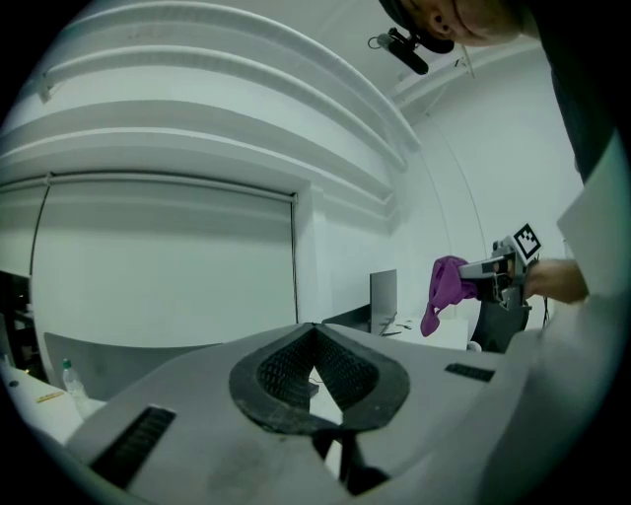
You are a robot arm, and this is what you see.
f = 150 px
camera range gap point (322,171) over the cloth located at (447,287) (cm) = 73.8
point (404,256) z distance from camera (cm) = 133.4
point (368,263)/point (280,314) farther from lens = point (368,263)
depth to point (212,261) (cm) = 66.2
